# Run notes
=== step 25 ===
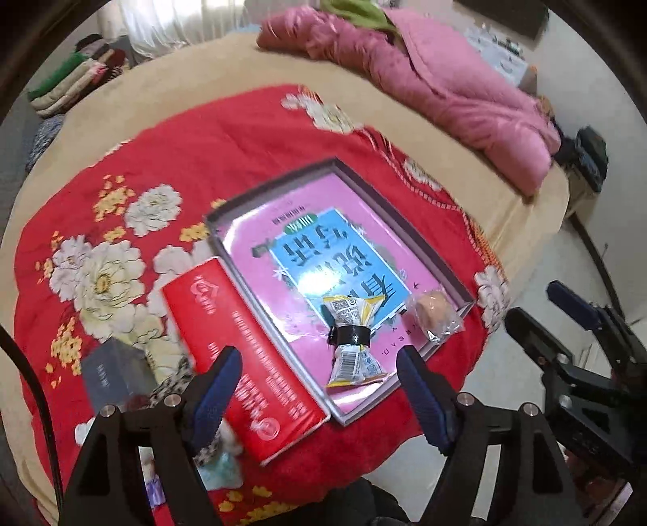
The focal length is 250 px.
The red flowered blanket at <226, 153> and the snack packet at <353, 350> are 39.9 cm apart.
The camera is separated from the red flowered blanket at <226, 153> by 39.1 cm.
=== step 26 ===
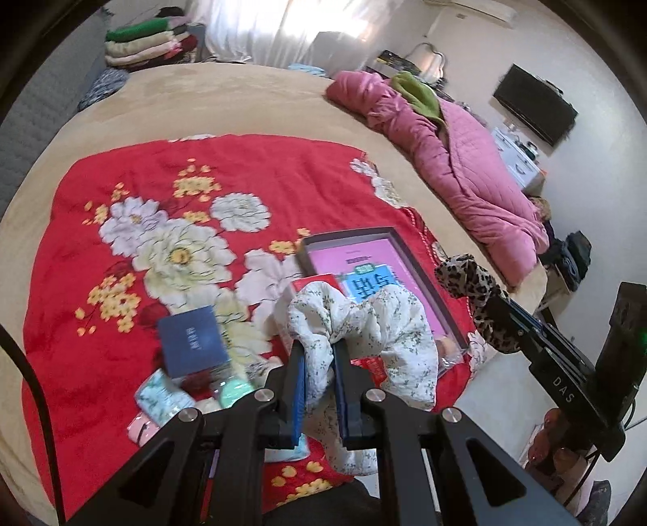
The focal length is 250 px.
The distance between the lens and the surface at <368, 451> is 10.8 cm.
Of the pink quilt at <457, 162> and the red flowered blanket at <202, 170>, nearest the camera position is the red flowered blanket.
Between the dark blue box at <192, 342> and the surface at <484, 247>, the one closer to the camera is the dark blue box at <192, 342>.
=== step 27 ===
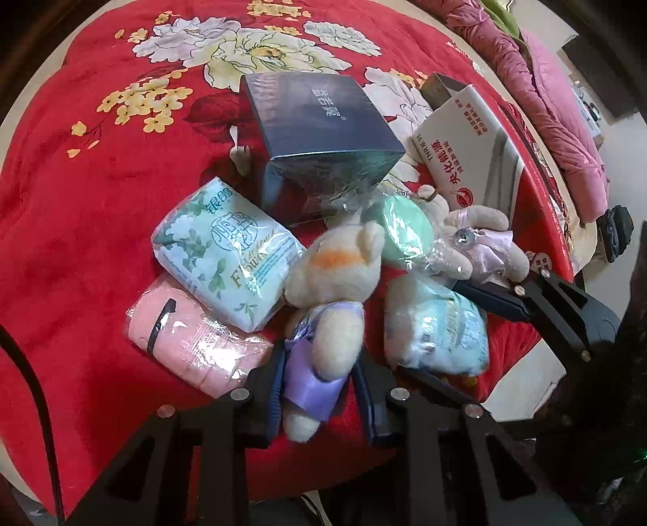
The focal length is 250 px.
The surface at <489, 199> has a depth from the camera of 14.9 cm.
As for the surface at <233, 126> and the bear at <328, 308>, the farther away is the surface at <233, 126>.
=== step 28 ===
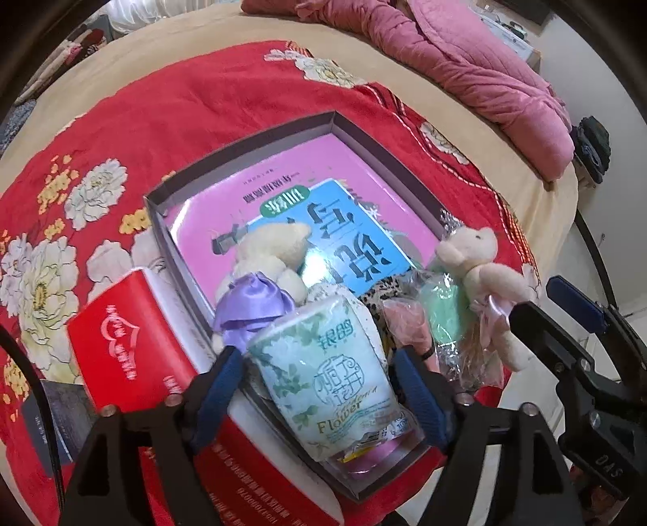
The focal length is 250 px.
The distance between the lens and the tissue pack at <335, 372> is 10.9 cm.
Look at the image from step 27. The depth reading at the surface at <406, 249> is 12.0 cm.
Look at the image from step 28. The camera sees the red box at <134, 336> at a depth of 9.5 cm.
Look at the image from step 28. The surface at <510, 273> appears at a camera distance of 11.2 cm.
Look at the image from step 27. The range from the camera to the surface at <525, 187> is 12.2 cm.
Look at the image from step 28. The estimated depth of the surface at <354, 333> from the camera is 11.5 cm.
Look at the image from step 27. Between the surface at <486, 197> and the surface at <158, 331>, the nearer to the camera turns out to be the surface at <158, 331>.
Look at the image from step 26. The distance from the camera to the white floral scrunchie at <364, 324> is 11.6 cm.
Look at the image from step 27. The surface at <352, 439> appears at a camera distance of 13.1 cm.
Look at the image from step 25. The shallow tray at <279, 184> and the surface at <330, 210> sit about 8.6 cm from each other.
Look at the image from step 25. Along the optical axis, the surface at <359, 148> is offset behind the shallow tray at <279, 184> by 5.7 cm.
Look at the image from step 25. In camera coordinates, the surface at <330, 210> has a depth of 35.4 cm.
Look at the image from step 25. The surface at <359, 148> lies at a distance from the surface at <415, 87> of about 36.1 cm.
